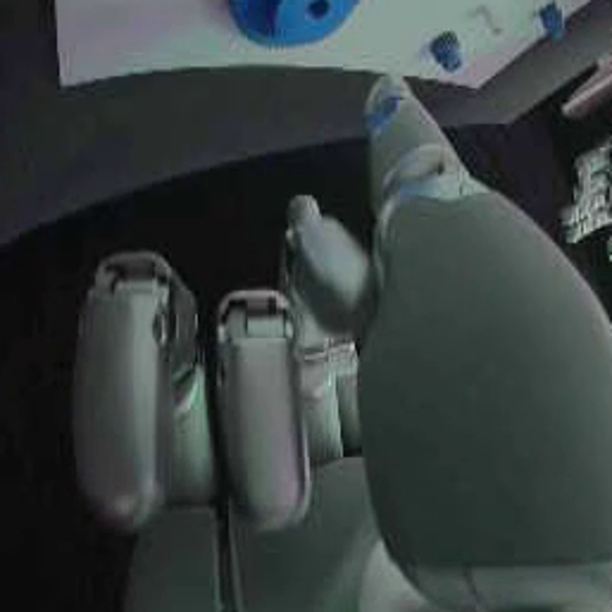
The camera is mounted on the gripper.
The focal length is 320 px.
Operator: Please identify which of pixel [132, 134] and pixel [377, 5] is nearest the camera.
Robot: pixel [377, 5]
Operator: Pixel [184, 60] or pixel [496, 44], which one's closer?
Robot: pixel [184, 60]
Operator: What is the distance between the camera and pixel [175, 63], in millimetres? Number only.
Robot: 137
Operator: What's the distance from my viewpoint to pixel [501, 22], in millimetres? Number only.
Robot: 195
